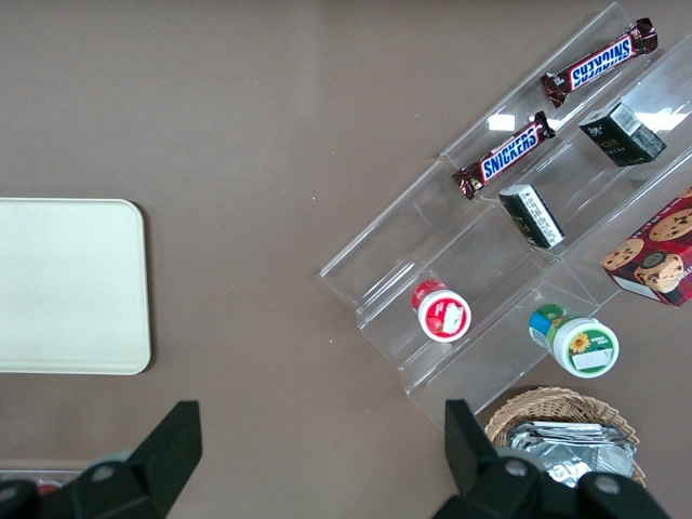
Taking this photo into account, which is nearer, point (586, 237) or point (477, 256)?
point (586, 237)

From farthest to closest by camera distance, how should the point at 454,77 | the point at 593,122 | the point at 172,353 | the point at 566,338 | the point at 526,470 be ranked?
the point at 172,353 > the point at 454,77 > the point at 593,122 > the point at 566,338 > the point at 526,470

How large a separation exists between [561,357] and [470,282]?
22.1cm

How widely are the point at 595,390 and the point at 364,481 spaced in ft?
1.181

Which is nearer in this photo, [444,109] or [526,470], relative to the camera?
[526,470]

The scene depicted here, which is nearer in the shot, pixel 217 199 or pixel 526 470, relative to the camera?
pixel 526 470

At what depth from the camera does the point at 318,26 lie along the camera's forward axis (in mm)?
557

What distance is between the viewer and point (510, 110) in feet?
1.836

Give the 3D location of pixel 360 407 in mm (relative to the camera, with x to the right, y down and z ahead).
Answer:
(12, 221, 628)

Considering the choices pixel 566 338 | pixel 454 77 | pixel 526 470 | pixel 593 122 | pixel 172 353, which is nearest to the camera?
pixel 526 470

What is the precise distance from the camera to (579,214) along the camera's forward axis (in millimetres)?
575

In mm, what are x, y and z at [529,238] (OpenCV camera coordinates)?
(203, -21, 494)

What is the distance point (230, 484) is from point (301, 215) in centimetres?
42.1

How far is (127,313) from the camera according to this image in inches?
24.11

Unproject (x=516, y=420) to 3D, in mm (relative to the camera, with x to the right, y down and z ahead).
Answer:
(228, 228, 600)

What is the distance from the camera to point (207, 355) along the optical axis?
0.622 metres

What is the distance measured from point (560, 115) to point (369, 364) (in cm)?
41.5

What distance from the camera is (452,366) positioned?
1.716ft

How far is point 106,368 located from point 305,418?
11.71 inches

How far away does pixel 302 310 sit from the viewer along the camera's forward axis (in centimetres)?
60.9

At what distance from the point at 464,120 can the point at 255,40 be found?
0.292 meters

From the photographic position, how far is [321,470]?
25.40 inches

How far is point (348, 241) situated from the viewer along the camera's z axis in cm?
59.5
